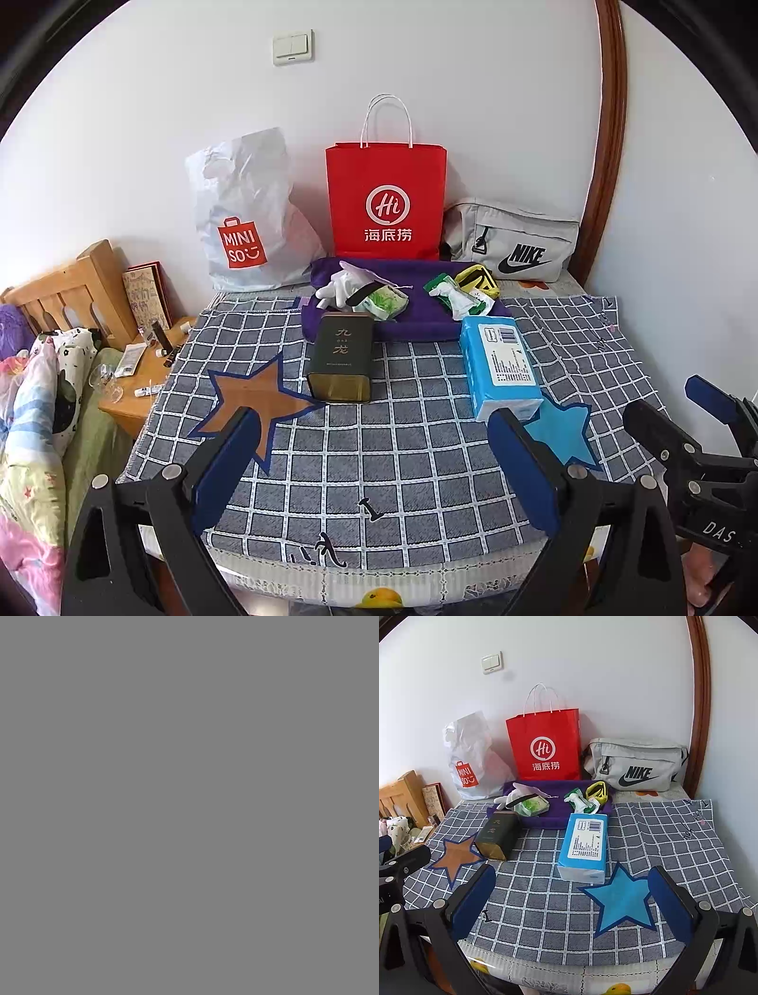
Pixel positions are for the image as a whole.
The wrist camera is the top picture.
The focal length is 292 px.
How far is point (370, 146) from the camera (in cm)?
52.3
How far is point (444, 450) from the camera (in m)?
0.333
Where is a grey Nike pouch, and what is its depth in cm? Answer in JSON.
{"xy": [517, 244], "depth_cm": 57.0}
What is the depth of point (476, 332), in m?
0.410
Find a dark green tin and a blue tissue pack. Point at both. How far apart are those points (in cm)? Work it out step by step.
Dark green tin: pixel (340, 358), depth ~ 36.7 cm
Blue tissue pack: pixel (500, 368), depth ~ 35.9 cm
Offset across the image ~ 21.1 cm
Depth offset = 36.7 - 35.9 = 0.8 cm
Straight-line distance = sqrt(offset across the image**2 + depth offset**2) = sqrt(21.1**2 + 0.8**2) = 21.1 cm
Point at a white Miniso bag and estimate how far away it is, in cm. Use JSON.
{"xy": [241, 222], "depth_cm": 45.0}
